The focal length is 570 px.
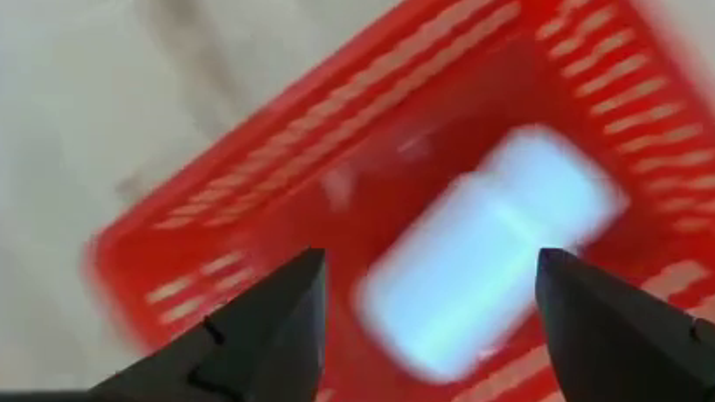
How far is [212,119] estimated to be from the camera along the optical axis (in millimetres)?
206

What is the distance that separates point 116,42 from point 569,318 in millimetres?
188

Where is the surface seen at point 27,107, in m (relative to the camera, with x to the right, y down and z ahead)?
(-0.126, -0.036, 0.222)

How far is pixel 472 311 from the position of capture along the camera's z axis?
0.16m

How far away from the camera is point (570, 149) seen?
0.582 feet

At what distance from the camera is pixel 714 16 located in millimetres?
165

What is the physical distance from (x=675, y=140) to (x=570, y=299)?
4.27 inches

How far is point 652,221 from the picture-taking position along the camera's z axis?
0.17 metres

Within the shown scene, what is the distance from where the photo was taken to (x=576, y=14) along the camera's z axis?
6.75 inches

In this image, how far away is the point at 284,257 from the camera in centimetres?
20.3

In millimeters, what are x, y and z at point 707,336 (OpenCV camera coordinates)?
(44, 17, 69)

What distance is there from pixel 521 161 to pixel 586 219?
2.6cm

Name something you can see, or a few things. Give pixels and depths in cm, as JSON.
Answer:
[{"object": "basket", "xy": [537, 98], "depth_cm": 17.8}]

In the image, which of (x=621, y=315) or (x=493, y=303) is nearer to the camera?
(x=621, y=315)

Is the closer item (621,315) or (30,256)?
(621,315)

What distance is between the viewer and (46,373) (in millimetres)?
232

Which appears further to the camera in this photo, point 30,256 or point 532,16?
point 30,256

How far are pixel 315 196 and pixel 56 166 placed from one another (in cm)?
10.3
